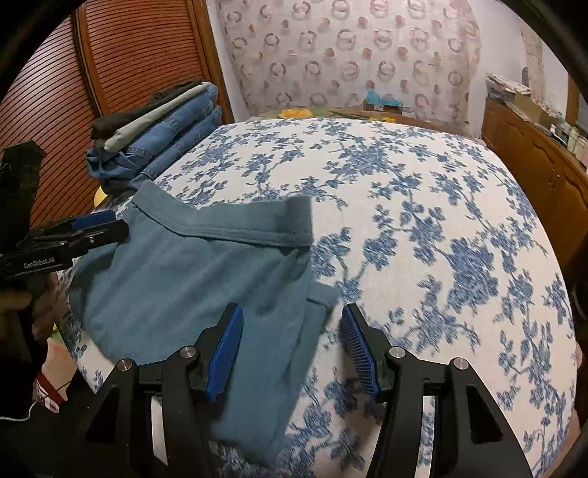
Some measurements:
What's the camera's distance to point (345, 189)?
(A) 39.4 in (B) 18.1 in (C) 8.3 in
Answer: C
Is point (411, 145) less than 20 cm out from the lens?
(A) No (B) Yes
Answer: A
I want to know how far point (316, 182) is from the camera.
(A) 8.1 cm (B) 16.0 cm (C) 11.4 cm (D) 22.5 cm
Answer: D
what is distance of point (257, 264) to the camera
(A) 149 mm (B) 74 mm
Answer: A
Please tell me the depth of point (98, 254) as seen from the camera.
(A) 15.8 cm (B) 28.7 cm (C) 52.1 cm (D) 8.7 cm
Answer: A
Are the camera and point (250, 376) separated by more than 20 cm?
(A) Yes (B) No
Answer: B
